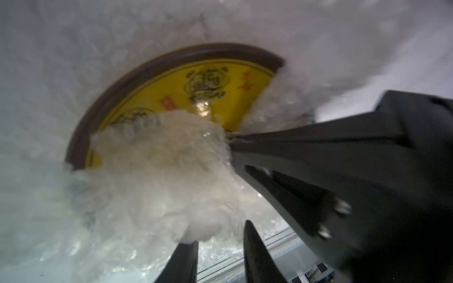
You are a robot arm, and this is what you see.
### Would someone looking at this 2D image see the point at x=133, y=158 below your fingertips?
no

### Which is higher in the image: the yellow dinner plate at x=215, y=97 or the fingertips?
the yellow dinner plate at x=215, y=97

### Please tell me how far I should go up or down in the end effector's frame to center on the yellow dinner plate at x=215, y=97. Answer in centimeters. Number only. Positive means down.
-6.7

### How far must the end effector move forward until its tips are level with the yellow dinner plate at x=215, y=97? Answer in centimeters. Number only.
3.0

